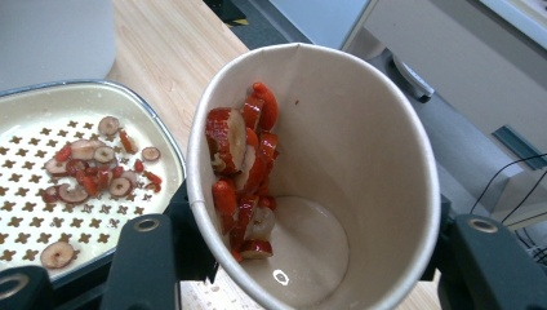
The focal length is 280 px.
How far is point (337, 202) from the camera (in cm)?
15.2
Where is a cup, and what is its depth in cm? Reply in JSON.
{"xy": [334, 168], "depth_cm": 14.3}
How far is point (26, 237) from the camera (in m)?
0.180
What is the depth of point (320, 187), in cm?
16.0
